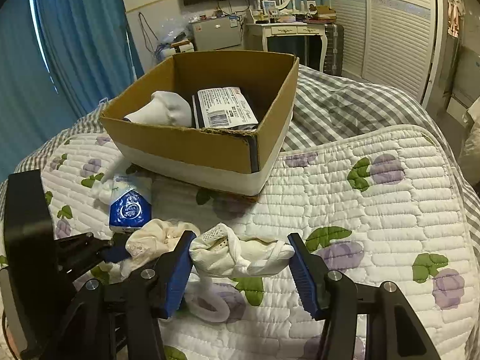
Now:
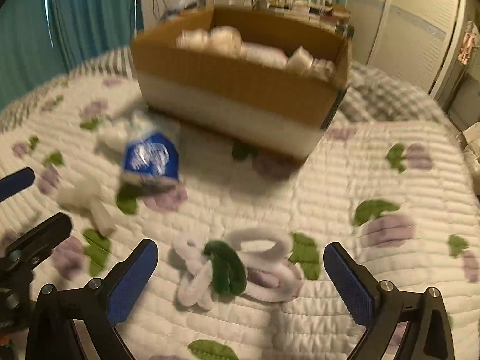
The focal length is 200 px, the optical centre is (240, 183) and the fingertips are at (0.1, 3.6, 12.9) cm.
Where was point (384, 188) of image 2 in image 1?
[341, 212]
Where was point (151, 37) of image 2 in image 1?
[115, 107]
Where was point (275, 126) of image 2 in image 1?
[216, 175]
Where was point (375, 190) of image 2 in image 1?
[330, 216]
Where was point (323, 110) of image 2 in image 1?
[245, 158]
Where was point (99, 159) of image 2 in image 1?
[98, 211]
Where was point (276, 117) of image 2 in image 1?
[213, 169]
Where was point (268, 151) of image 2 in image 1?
[224, 192]
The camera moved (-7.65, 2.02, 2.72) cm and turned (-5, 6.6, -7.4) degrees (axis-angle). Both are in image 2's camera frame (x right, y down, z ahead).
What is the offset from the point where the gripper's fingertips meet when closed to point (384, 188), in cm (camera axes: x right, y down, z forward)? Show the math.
Same point in image 1: (341, 212)
Lens distortion: too large to triangulate
Estimated depth: about 17.6 cm
Right of the camera: about 15.6 cm
Down from the camera: about 0.5 cm
Offset = (right, down, depth) - fingertips = (15.6, 0.5, 17.6) - (0.1, 3.6, 12.9) = (15.5, -3.1, 4.7) cm
If I closed now, would that point be between the fingertips? no
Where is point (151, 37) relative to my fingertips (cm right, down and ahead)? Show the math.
Same point in image 1: (115, 107)
Lens distortion: too large to triangulate
Estimated depth: about 16.9 cm
Right of the camera: about -10.4 cm
Down from the camera: about -17.0 cm
Offset = (right, down, depth) - fingertips = (-10.4, -17.0, 16.9) - (0.1, 3.6, 12.9) = (-10.5, -20.6, 4.0) cm
If I closed now, would that point be between the fingertips? no
